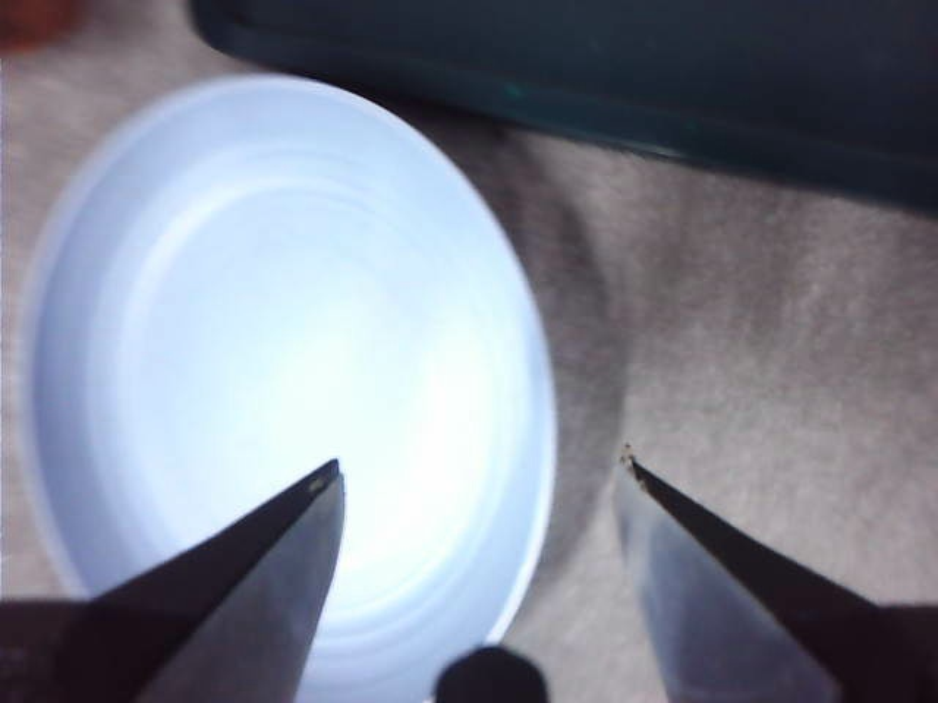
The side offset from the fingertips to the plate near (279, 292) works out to 3 in left.
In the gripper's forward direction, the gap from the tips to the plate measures 4 in.
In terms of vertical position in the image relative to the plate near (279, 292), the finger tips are further down.
